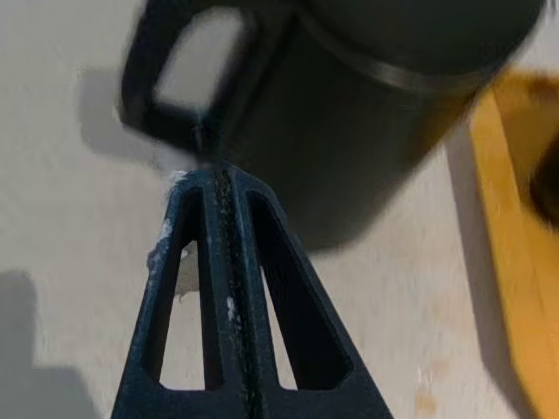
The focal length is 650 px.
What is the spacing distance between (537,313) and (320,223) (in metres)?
0.15

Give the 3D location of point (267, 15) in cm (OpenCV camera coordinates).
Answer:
(-0.6, -8.4, 28.4)

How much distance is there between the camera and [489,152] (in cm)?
47.8

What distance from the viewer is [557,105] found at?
0.54m

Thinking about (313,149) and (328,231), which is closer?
(313,149)

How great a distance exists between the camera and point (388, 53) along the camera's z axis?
279 millimetres

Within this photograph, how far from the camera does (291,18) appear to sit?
282 millimetres

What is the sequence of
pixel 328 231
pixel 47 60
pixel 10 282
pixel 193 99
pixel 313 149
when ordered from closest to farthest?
pixel 313 149, pixel 10 282, pixel 328 231, pixel 47 60, pixel 193 99

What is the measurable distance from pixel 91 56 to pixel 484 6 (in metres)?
0.27

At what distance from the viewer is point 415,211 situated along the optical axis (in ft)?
1.55

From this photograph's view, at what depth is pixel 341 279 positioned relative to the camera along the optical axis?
433mm

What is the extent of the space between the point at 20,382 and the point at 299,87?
223mm

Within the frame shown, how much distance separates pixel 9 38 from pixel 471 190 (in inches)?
13.81

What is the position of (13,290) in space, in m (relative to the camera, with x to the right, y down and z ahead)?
(-0.161, 0.049, 0.367)

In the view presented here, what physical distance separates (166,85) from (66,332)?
0.20 m

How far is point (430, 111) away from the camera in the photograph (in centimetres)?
30.6

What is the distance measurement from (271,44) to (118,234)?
0.552 feet

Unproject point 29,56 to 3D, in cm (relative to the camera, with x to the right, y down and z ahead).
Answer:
(-17.9, -11.0, 43.9)

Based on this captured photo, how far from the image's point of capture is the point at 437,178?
492 millimetres

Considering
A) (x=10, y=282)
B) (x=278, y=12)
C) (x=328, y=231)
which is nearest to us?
(x=278, y=12)

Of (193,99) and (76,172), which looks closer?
(76,172)

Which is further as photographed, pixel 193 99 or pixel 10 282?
pixel 193 99

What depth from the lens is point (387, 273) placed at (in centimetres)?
44.6
